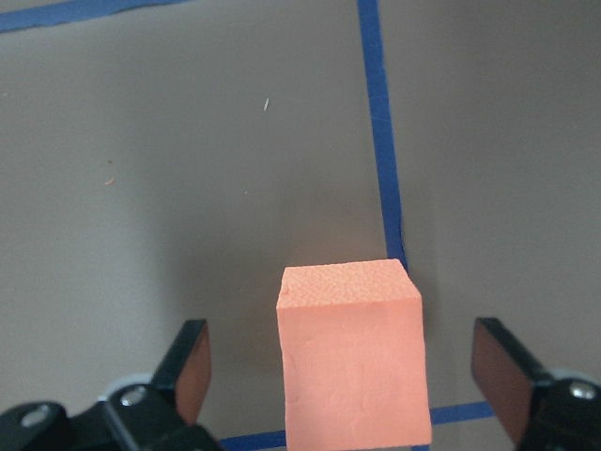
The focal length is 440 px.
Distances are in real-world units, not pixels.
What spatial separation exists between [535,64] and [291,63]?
0.122 meters

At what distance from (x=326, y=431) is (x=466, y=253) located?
4.57 inches

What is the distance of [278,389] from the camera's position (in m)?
0.233

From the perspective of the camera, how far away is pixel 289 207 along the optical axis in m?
0.223

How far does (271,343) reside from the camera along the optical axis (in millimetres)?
230

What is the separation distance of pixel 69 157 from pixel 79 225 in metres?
0.034

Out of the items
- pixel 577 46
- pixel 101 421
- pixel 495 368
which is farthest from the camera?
pixel 577 46

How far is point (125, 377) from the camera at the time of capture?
0.232 metres

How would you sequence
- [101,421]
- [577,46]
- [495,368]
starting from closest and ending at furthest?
[101,421] → [495,368] → [577,46]

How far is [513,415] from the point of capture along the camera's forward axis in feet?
0.370

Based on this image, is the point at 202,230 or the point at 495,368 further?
the point at 202,230

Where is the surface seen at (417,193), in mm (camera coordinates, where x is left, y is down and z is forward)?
(-58, -17, 222)

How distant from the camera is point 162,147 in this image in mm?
220

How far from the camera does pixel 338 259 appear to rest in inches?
8.88

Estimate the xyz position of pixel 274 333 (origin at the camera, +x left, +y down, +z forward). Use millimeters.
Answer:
(15, 56, 230)

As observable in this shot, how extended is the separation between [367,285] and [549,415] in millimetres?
92

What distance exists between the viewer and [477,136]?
0.720 ft

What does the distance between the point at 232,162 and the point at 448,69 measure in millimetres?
117

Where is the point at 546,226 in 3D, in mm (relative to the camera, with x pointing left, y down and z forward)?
(-125, 0, 224)

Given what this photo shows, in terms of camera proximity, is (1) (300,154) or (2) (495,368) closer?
(2) (495,368)

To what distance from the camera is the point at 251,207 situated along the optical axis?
223 mm

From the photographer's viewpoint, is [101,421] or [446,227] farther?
[446,227]

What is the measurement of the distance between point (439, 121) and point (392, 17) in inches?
2.21
